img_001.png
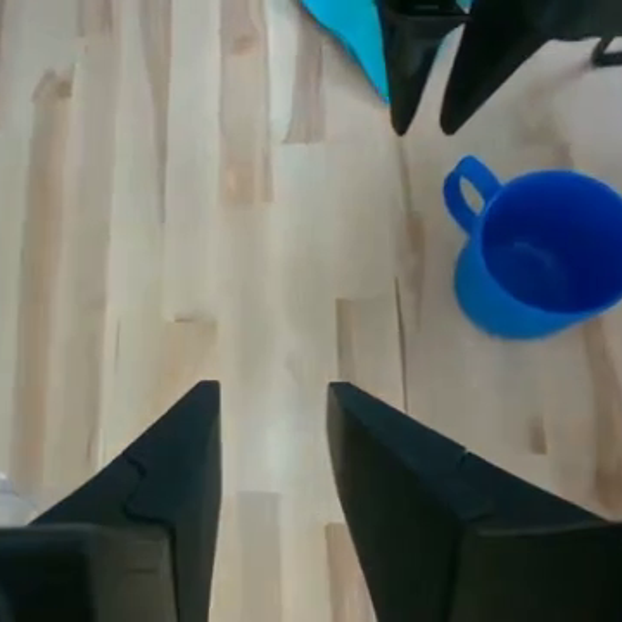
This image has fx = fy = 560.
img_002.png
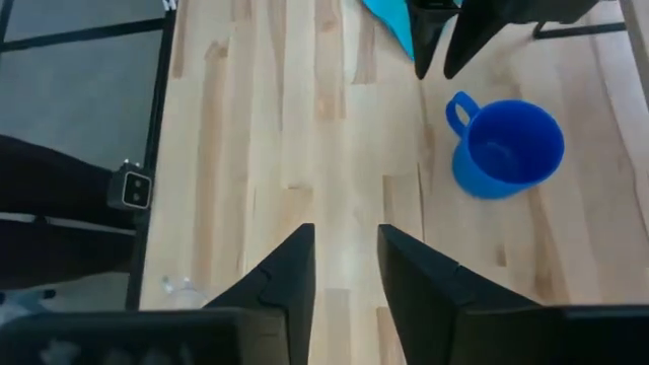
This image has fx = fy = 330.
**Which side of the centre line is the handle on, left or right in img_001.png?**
right

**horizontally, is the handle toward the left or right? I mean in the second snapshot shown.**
right

